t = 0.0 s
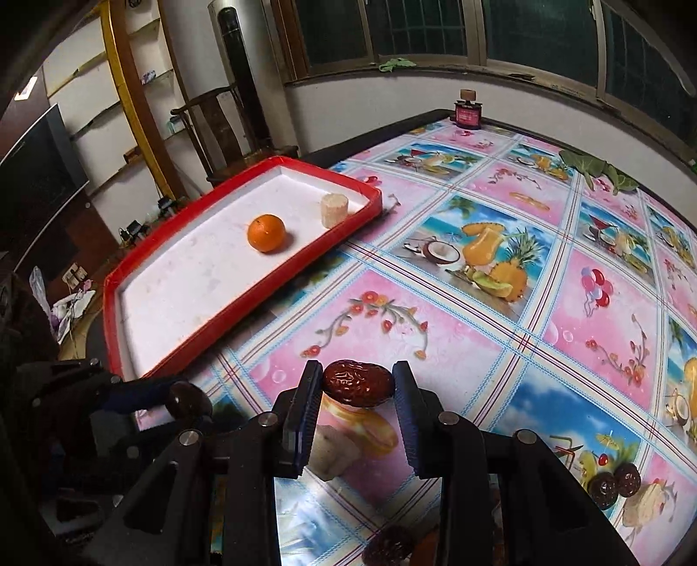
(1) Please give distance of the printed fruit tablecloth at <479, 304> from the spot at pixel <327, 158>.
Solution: Approximately 13.9 inches.
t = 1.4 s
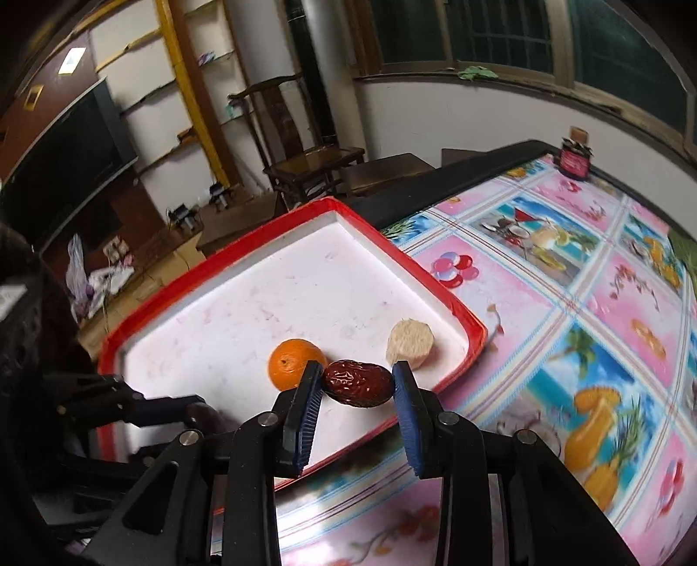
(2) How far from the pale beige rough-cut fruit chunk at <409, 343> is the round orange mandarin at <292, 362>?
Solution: Approximately 2.6 inches.
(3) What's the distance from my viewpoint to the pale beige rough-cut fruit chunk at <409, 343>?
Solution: Approximately 5.9 inches.
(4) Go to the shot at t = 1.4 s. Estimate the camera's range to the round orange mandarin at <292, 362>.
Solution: Approximately 5.8 inches.
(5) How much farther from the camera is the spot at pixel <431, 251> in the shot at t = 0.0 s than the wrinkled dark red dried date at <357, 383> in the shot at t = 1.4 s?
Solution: 4.3 inches.
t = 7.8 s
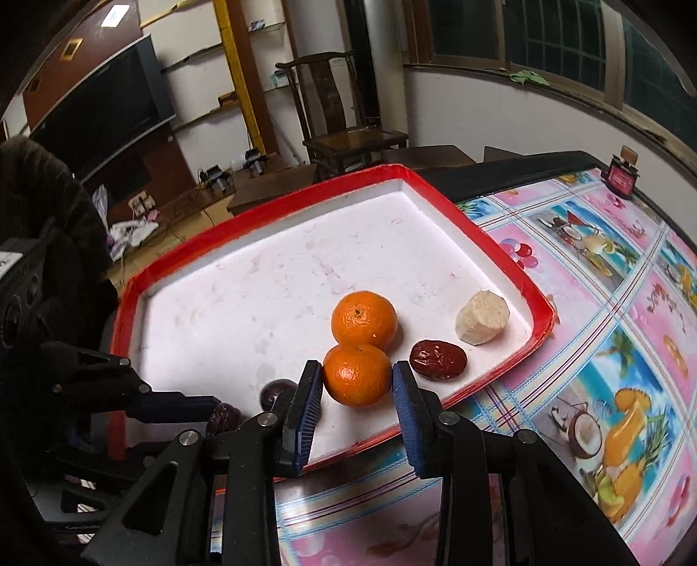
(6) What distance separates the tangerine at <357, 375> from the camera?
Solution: Approximately 4.4 inches.
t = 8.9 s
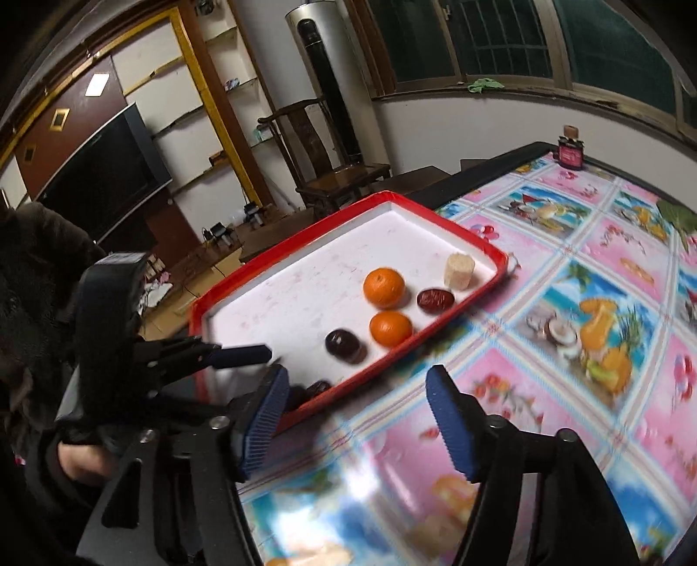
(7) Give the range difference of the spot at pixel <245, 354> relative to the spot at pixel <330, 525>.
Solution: Approximately 3.2 inches.
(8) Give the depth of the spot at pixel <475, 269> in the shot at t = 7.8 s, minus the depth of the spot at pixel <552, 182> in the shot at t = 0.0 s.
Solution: -4.0 inches.
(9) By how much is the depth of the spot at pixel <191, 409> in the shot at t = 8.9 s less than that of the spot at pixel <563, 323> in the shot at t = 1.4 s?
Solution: 1.6 inches.
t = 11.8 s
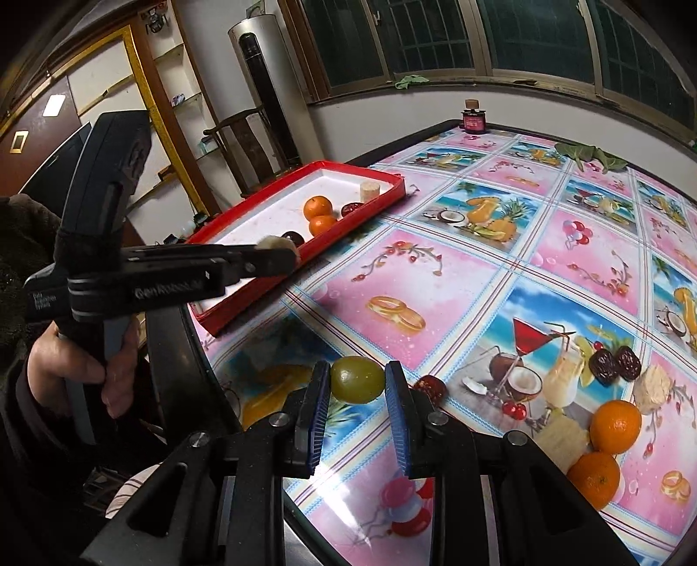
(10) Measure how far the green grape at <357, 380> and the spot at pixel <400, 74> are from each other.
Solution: Approximately 74.4 inches.
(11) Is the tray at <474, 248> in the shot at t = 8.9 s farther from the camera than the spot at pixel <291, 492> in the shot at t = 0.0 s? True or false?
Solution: True.
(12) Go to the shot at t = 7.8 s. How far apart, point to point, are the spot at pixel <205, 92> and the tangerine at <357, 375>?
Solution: Approximately 78.5 inches.
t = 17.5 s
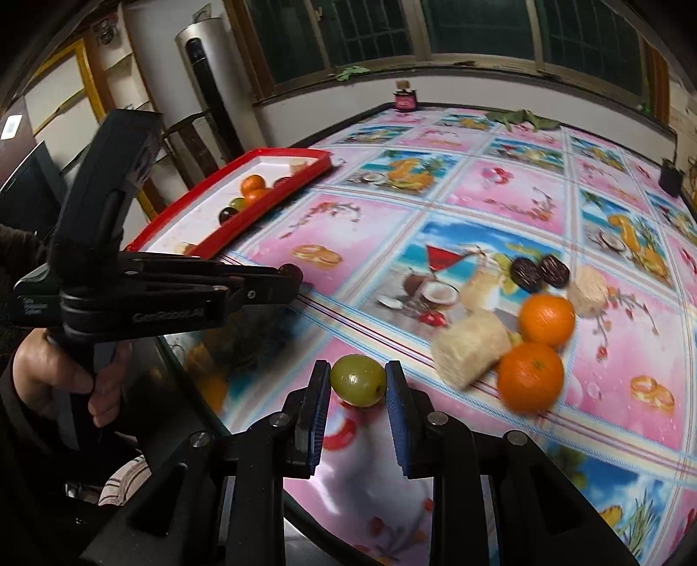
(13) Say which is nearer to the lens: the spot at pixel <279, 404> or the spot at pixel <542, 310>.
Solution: The spot at pixel <542, 310>.
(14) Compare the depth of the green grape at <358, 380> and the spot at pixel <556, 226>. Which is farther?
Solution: The spot at pixel <556, 226>.
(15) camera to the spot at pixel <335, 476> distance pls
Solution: Approximately 4.5 inches.
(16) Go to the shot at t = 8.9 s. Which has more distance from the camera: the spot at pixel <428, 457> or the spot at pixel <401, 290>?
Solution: The spot at pixel <401, 290>.
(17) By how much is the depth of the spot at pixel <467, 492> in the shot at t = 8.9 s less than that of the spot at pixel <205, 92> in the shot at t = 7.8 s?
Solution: 40.5 inches.
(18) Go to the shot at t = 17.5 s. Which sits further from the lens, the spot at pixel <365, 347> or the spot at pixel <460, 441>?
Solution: The spot at pixel <365, 347>.
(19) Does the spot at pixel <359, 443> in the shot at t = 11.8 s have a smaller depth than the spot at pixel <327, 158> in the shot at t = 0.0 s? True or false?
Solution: True.
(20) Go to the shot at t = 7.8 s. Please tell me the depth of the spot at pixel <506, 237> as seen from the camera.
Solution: Approximately 8.6 inches.
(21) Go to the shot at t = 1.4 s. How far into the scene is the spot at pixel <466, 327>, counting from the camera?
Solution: Approximately 6.4 inches.
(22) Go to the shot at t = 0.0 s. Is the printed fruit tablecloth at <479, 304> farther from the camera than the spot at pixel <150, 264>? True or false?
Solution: False.
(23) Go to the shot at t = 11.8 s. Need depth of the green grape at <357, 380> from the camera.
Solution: Approximately 4.5 inches.
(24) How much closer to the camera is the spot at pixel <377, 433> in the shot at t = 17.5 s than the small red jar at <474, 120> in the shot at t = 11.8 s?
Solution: 14.6 inches.
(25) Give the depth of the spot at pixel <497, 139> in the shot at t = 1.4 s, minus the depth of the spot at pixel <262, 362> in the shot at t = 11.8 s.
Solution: 31.5 inches.
